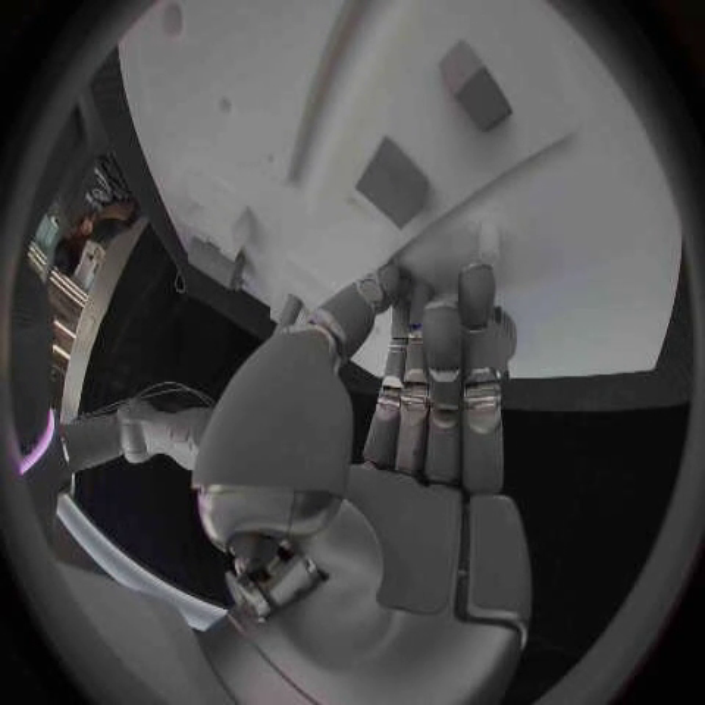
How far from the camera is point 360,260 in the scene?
0.400ft

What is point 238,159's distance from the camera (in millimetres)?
84

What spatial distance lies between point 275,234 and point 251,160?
0.06 m

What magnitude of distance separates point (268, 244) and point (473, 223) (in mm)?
155

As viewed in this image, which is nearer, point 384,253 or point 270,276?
point 384,253

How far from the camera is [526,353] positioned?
12.8 cm

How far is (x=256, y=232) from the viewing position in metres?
0.14

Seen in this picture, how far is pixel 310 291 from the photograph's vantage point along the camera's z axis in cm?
17.3

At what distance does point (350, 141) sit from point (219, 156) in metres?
0.09

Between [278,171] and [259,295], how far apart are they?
209mm

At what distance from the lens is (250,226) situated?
14.0 cm

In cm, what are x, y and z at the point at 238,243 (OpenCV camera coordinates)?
(-9.7, -7.3, 14.0)

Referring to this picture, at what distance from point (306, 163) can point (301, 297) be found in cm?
11.0

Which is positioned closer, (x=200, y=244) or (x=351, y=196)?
(x=351, y=196)

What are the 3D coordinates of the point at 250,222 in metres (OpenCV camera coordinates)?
(-0.085, -0.084, 0.135)

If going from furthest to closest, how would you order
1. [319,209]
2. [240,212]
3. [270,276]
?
[270,276]
[240,212]
[319,209]

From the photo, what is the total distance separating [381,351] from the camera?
0.26 metres

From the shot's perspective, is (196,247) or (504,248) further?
(196,247)

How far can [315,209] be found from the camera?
0.317 feet

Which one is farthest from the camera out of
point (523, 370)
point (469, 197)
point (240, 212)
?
point (523, 370)

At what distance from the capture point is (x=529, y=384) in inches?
6.31

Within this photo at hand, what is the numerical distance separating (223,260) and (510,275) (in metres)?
0.24

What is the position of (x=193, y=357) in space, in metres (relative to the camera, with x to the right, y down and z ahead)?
(-0.504, 0.013, 0.499)
